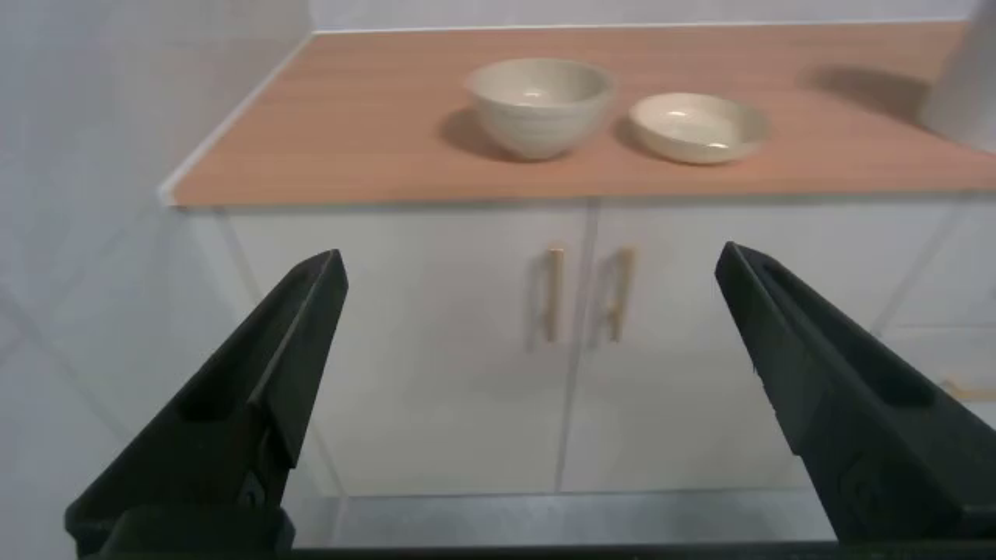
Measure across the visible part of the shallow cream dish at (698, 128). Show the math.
Real size ≈ 14.6 cm
Opposite edges: (628, 124), (762, 133)
Size in pixels = √((762 − 628)² + (133 − 124)²) = 134 px
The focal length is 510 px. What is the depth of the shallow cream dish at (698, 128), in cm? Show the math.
Depth = focal length × real size / size in pixels = 510 × 14.6 / 134 = 55.6 cm
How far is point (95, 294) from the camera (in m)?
0.398
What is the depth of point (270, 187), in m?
0.473
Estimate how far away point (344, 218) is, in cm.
50.8
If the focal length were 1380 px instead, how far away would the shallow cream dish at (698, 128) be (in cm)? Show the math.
Depth = focal length × real size / size in pixels = 1380 × 14.6 / 134 = 150.4 cm
